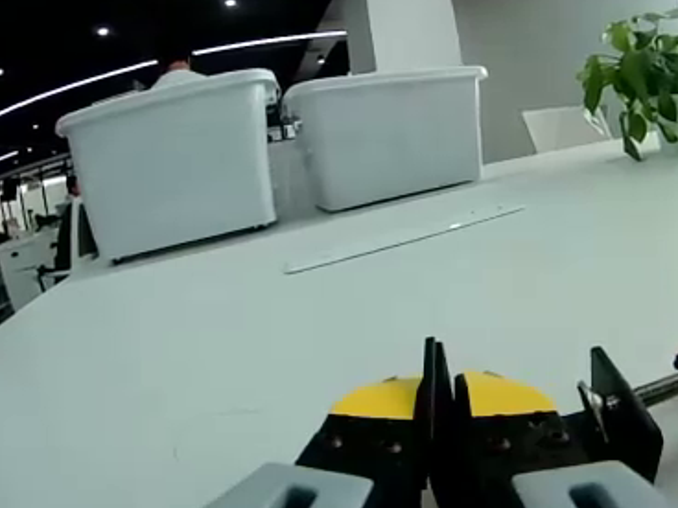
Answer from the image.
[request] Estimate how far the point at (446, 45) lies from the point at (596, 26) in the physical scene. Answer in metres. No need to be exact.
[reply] Roughly 1.2 m.
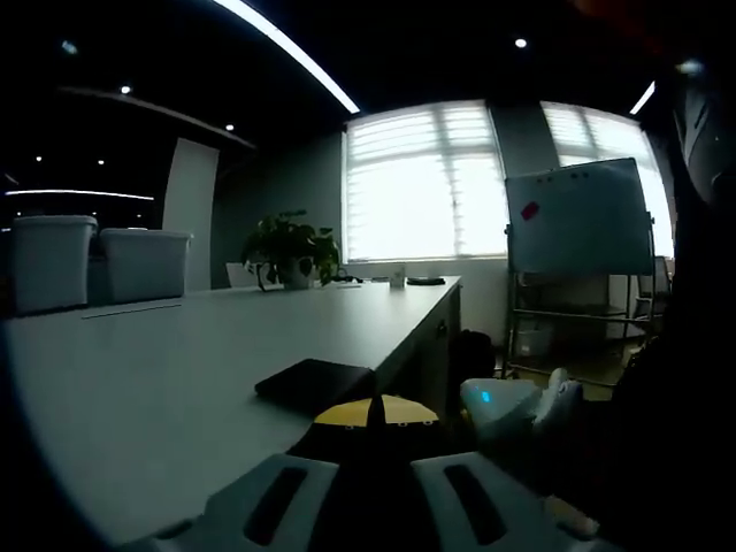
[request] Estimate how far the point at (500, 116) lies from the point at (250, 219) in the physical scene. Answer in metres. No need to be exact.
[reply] Roughly 3.4 m.
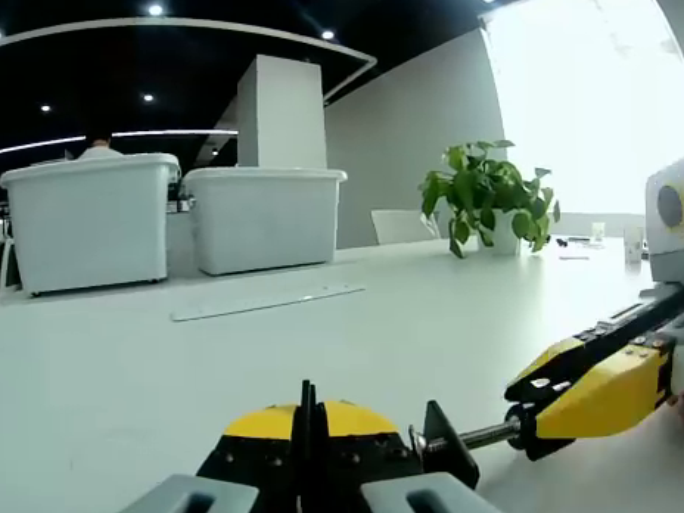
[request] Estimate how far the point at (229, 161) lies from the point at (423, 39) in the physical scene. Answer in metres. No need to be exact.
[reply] Roughly 3.9 m.
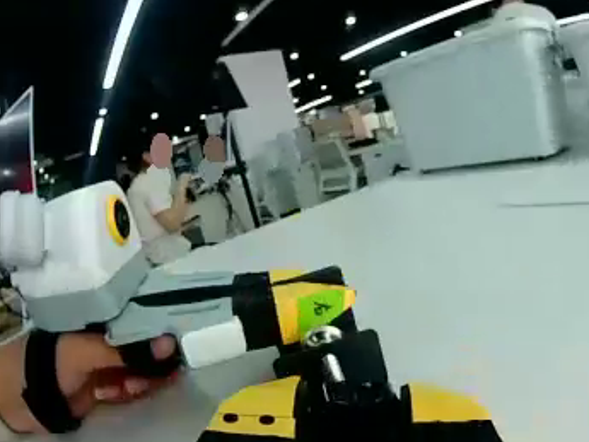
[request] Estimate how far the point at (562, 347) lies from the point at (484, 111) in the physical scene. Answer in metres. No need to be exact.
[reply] Roughly 0.6 m.
